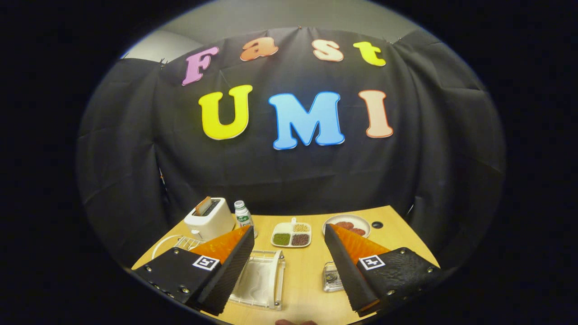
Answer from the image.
Q1. At what distance from the camera does the wooden table @ (307, 271) appear?
(A) 16.0 centimeters (B) 34.8 centimeters (C) 7.3 centimeters
A1. (B)

Q2. Is the white toaster @ (208, 219) farther from the camera than pixel (340, 86)?
(A) Yes (B) No
A2. (B)

Q3. How much distance separates the camera from the small bottle @ (243, 215)?
(A) 47.7 centimeters (B) 82.3 centimeters
A3. (A)

Q4. The wooden table @ (307, 271) is how far from the white toaster @ (208, 219)?
(A) 37.7 centimeters (B) 24.7 centimeters (C) 16.2 centimeters (D) 57.7 centimeters
A4. (A)

Q5. How far does pixel (340, 86) sit from the small bottle @ (243, 215)?
(A) 79.2 centimeters (B) 39.2 centimeters (C) 19.4 centimeters
A5. (A)

Q6. In three-dimensional space, how far apart are pixel (266, 139) and pixel (247, 99)?
(A) 25.2 centimeters (B) 94.0 centimeters (C) 48.6 centimeters
A6. (A)

Q7. depth from camera for pixel (359, 218)
(A) 57.1 centimeters (B) 109.1 centimeters (C) 208.2 centimeters (D) 397.5 centimeters
A7. (A)

Q8. What's the distance from my viewpoint to pixel (247, 99)?
(A) 34.6 centimeters (B) 62.1 centimeters (C) 111.5 centimeters
A8. (B)

